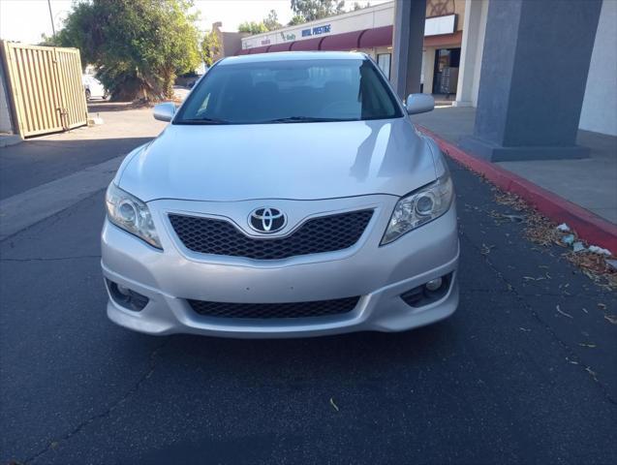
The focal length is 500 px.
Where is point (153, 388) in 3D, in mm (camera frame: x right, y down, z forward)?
(-808, 816, 2592)

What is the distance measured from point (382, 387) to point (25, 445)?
5.54 feet

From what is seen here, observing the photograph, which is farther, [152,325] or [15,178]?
[15,178]

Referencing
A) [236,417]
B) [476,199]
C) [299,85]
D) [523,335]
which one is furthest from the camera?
[476,199]

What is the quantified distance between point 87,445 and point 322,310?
1.22 meters

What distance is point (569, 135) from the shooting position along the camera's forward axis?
755cm

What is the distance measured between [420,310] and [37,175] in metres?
7.87

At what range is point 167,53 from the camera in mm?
23453

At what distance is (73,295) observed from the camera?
3.72 metres

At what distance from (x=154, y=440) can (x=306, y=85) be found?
2.79 metres

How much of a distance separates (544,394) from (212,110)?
2.91 m

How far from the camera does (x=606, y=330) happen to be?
3.06 metres

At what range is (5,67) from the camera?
11367mm

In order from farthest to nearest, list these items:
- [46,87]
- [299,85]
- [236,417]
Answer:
[46,87], [299,85], [236,417]

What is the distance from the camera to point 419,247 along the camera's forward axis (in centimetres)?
242

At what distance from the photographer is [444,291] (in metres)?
2.63

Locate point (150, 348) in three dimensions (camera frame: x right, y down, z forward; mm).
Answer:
(-938, 688, 2953)

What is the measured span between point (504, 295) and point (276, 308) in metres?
1.91

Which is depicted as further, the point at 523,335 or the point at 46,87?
the point at 46,87

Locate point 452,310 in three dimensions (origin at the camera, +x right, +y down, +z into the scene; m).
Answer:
(0.77, 0.42, 2.65)

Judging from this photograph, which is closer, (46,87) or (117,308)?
(117,308)

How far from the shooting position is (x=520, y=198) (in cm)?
582

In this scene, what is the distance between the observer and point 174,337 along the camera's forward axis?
306 centimetres
